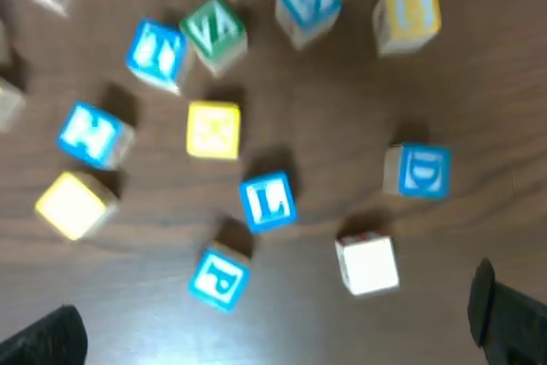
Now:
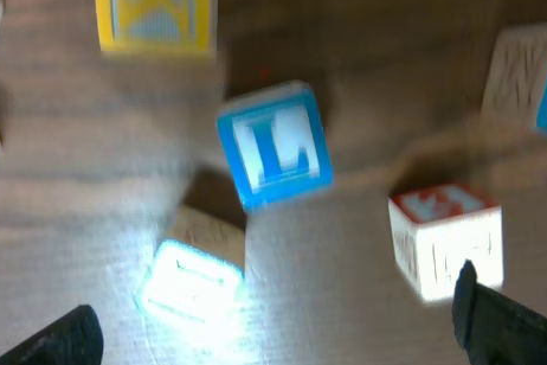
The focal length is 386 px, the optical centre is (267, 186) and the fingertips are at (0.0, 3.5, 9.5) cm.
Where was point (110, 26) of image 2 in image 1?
[193, 144]
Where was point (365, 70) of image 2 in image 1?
[318, 167]
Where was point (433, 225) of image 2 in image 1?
[352, 245]
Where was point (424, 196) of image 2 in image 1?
[353, 235]
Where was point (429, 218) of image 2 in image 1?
[350, 242]
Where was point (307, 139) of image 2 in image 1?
[284, 197]
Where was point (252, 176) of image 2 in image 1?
[255, 216]
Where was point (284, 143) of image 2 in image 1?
[272, 200]
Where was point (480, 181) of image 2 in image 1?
[388, 230]
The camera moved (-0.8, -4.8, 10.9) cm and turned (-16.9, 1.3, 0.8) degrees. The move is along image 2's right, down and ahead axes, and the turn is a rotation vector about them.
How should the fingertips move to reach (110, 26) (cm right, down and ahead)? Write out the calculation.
In image 1: (193, 144)
Lens distortion: small
Corrected for the turn = (193, 144) rotated by (16.9, -1.3, -0.8) degrees = (176, 22)
Parallax in x = 176 - 110 = 66 px
Pixels from centre = 176 - 267 = -91 px
Depth = (focal length * move right - pixels from centre * move ahead) / parallax = (386 * (-0.8) - (-91) * 10.9) / 66 = (-308.8 - (-991.9)) / 66 = 683.1 / 66 = 10.3 cm
Right of the camera = (x - centre x) * depth / focal length = (110 - 267) * 10.3 / 386 = -4.2 cm
Down from the camera = (y - centre y) * depth / focal length = (26 - 186) * 10.3 / 386 = -4.3 cm
From the fingertips = (right, down, depth) - fingertips = (-4.2, -4.3, 10.3) - (0.0, 3.5, 9.5) = (-4.2, -7.8, 0.8) cm
Between the fingers? no
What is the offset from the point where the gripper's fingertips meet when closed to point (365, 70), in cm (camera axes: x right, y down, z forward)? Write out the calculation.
In image 1: (318, 167)
Lens distortion: small
Corrected for the turn = (318, 167) rotated by (16.9, -1.3, -0.8) degrees = (311, 47)
Parallax in x = 311 - 365 = -54 px
Pixels from centre = 311 - 267 = 44 px
Depth = (focal length * move right - pixels from centre * move ahead) / parallax = (386 * (-0.8) - 44 * 10.9) / (-54) = (-308.8 - 479.6) / (-54) = -788.4 / (-54) = 14.6 cm
Right of the camera = (x - centre x) * depth / focal length = (365 - 267) * 14.6 / 386 = 3.7 cm
Down from the camera = (y - centre y) * depth / focal length = (70 - 186) * 14.6 / 386 = -4.4 cm
From the fingertips = (right, down, depth) - fingertips = (3.7, -4.4, 14.6) - (0.0, 3.5, 9.5) = (3.7, -7.9, 5.1) cm
Between the fingers? no
